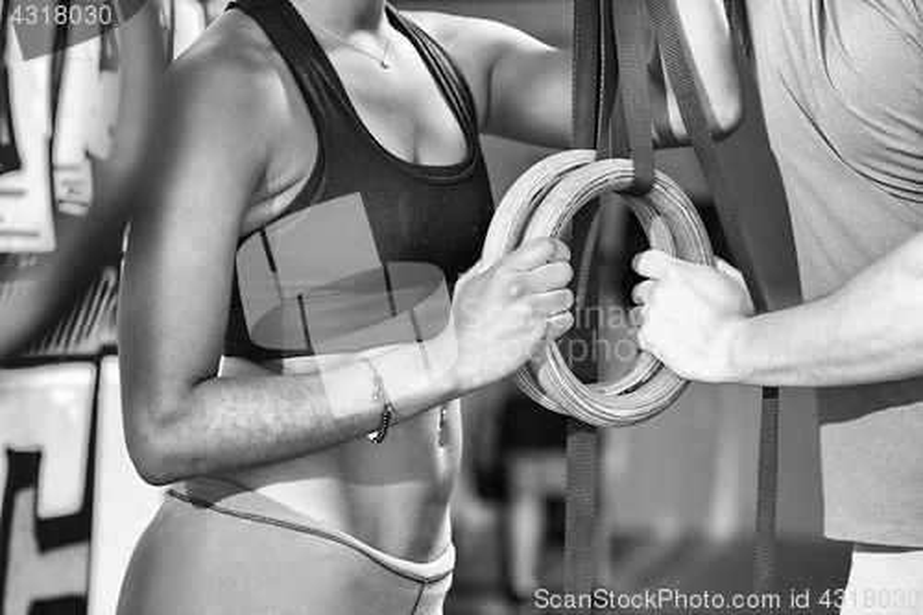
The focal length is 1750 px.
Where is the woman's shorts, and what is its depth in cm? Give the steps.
Location: (266, 564)
Edges: (137, 549), (451, 582)
Size in pixels = sqrt((451 - 137)**2 + (582 - 549)**2) = 316 px
Real size ~ 27.7 cm
Depth = focal length * real size / size in pixels = 1750 * 27.7 / 316 = 153.4 cm
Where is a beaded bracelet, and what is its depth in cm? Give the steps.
Location: (381, 401)
Edges: (370, 361), (383, 440)
Size in pixels = sqrt((383 - 370)**2 + (440 - 361)**2) = 80 px
Real size ~ 7.0 cm
Depth = focal length * real size / size in pixels = 1750 * 7.0 / 80 = 153.1 cm
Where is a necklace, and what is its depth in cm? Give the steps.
Location: (333, 36)
Edges: (299, 12), (386, 52)
Size in pixels = sqrt((386 - 299)**2 + (52 - 12)**2) = 96 px
Real size ~ 9.0 cm
Depth = focal length * real size / size in pixels = 1750 * 9.0 / 96 = 164.1 cm
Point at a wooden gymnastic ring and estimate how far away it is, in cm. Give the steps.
Location: (552, 217)
Edges: (582, 150), (611, 423)
Size in pixels = sqrt((611 - 582)**2 + (423 - 150)**2) = 275 px
Real size ~ 24.2 cm
Depth = focal length * real size / size in pixels = 1750 * 24.2 / 275 = 154.0 cm
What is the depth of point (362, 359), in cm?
152.3
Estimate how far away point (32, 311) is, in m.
1.72
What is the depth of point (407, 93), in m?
1.64
